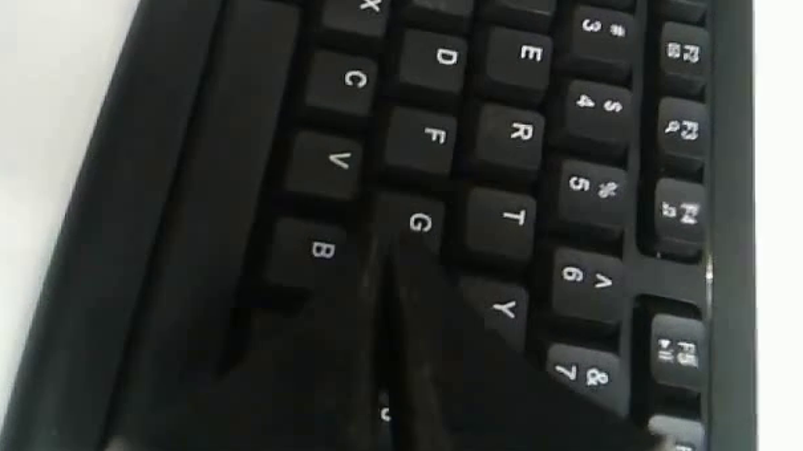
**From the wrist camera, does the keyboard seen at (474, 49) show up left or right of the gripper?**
right

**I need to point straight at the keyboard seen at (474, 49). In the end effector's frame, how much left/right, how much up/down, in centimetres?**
right by 2.1 cm, then up by 3.9 cm

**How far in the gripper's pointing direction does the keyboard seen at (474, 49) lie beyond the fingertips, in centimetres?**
roughly 4.4 cm

